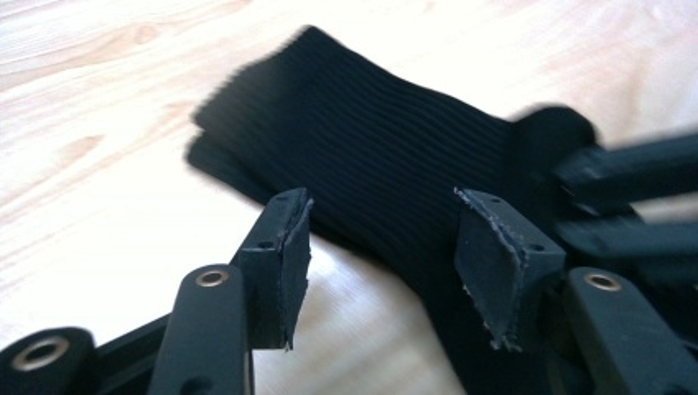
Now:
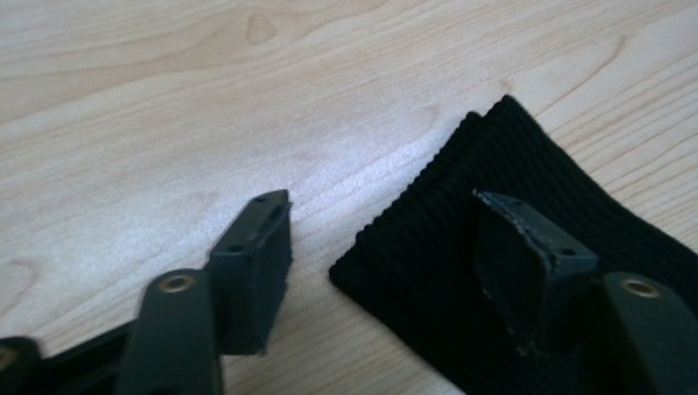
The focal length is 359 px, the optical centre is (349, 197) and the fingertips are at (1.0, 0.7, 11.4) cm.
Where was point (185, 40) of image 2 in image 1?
[88, 48]
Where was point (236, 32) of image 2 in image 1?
[128, 38]
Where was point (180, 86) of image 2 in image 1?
[81, 74]
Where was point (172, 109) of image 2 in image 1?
[73, 89]
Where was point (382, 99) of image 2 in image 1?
[236, 64]
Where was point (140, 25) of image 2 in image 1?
[55, 43]
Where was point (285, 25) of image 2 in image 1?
[166, 29]
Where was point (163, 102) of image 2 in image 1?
[67, 86]
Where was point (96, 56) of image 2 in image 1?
[19, 65]
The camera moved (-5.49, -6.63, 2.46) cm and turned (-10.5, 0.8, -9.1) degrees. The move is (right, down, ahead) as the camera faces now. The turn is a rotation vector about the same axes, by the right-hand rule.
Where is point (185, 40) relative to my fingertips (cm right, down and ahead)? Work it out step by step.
Same point in image 1: (88, 48)
Lens distortion: small
Without the rotation = (88, 48) rotated by (10.5, -0.8, 9.1) degrees = (86, -86)
Disparity in y = -86 − 40 = -126 px
Pixels from centre = -86 − 197 = -283 px
Depth = (focal length × move down − pixels from centre × move ahead) ÷ disparity = (359 × (-6.63) − (-283) × 2.46) ÷ (-126) = (-2380.17 − (-696.18)) ÷ (-126) = -1683.99 ÷ (-126) = 13.4 cm
Right of the camera ≈ -6.2 cm
Down from the camera ≈ -5.9 cm
From the fingertips = (right, down, depth) − fingertips = (-6.2, -5.9, 13.4) − (1.0, 0.7, 11.4) = (-7.2, -6.6, 2.0) cm
Would the fingertips close on that exact spot? no
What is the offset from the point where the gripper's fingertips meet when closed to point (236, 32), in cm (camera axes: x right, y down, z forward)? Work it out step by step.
Same point in image 1: (128, 38)
Lens distortion: small
Without the rotation = (128, 38) rotated by (10.5, -0.8, 9.1) degrees = (131, -90)
Disparity in y = -90 − 32 = -122 px
Pixels from centre = -90 − 197 = -287 px
Depth = (focal length × move down − pixels from centre × move ahead) ÷ disparity = (359 × (-6.63) − (-287) × 2.46) ÷ (-122) = (-2380.17 − (-706.02)) ÷ (-122) = -1674.15 ÷ (-122) = 13.7 cm
Right of the camera = (x − centre x) × depth ÷ focal length = (236 − 349) × 13.7 ÷ 359 = -4.3 cm
Down from the camera = (y − centre y) × depth ÷ focal length = (32 − 197) × 13.7 ÷ 359 = -6.3 cm
From the fingertips = (right, down, depth) − fingertips = (-4.3, -6.3, 13.7) − (1.0, 0.7, 11.4) = (-5.3, -7.0, 2.3) cm
Would the fingertips close on that exact spot? no
